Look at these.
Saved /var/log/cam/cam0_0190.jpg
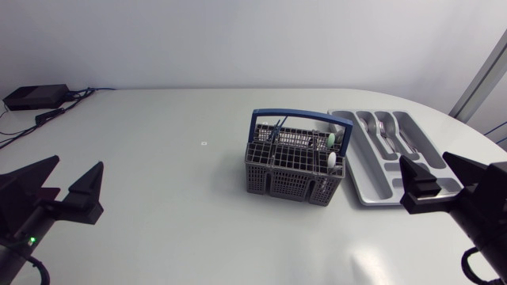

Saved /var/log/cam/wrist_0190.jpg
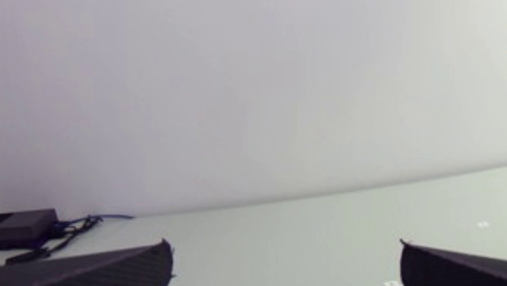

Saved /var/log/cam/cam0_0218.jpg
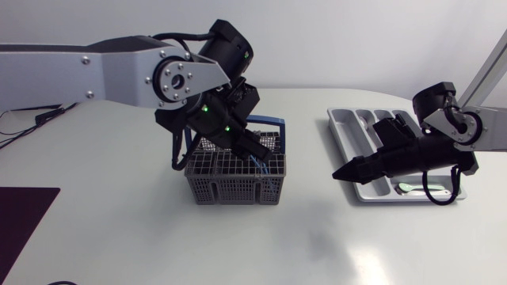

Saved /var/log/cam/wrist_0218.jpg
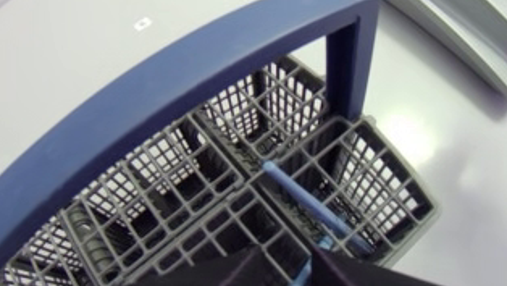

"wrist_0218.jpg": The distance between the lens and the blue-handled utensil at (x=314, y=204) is 16 cm.
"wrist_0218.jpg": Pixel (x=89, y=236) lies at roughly 17 cm from the camera.
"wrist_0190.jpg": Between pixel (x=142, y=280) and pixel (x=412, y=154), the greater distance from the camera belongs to pixel (x=412, y=154).
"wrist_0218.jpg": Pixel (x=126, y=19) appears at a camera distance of 40 cm.
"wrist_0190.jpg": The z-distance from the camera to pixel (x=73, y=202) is 82 cm.
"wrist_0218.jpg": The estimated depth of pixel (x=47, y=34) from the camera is 41 cm.
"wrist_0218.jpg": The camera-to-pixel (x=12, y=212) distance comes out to 7 cm.
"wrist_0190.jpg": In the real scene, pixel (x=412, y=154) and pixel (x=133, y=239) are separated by 64 cm, point to point.
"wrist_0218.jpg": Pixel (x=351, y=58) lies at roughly 12 cm from the camera.
